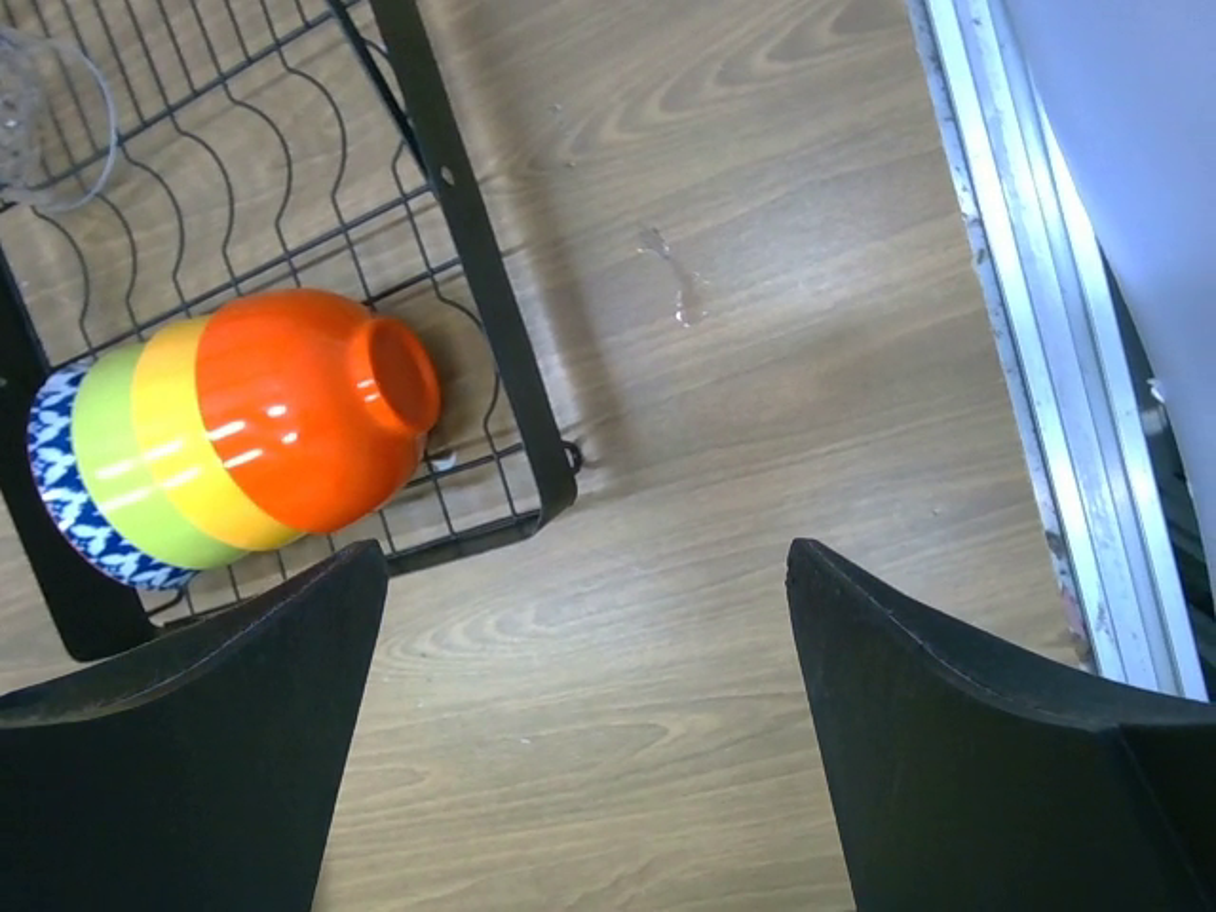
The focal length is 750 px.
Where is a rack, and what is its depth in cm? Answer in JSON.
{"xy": [276, 166], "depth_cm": 38.6}
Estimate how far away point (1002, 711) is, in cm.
6.8
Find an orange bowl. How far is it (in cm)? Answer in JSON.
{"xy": [318, 390], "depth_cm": 29.2}
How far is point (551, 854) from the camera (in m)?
0.424
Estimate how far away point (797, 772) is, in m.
0.377
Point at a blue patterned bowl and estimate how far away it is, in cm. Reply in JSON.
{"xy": [73, 512], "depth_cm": 30.9}
